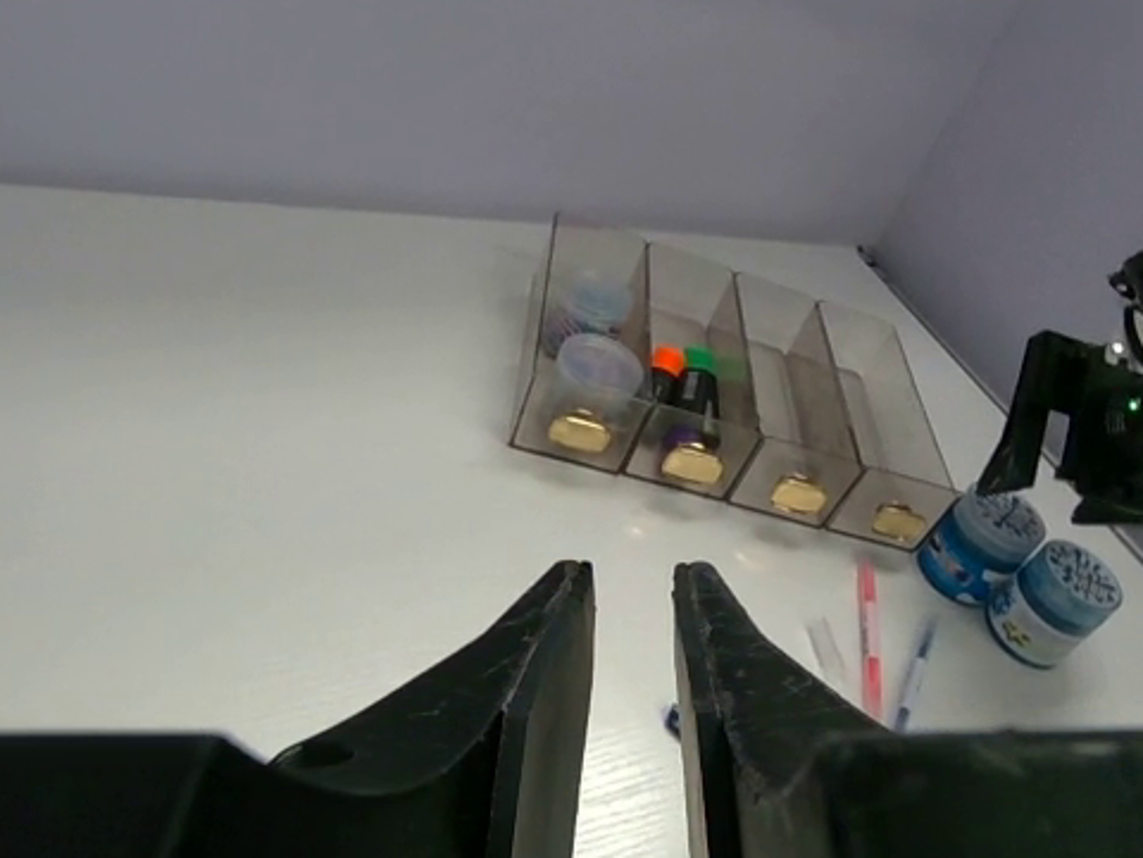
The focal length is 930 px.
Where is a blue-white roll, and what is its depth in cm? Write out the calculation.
Pixel: (1065, 592)
Edge pixels: (1005, 649), (1098, 560)
Apparent span = sqrt((1098 - 1005)^2 + (649 - 560)^2) = 129 px
Real span ≈ 9.0 cm
Distance = focal length * real span / apparent span = 930 * 9.0 / 129 = 64.9 cm
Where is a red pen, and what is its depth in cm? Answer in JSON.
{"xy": [863, 575], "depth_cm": 66.2}
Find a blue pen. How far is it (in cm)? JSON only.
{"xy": [927, 635], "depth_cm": 64.1}
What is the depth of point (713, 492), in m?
0.653
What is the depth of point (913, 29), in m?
0.890
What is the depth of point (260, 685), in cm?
43.7
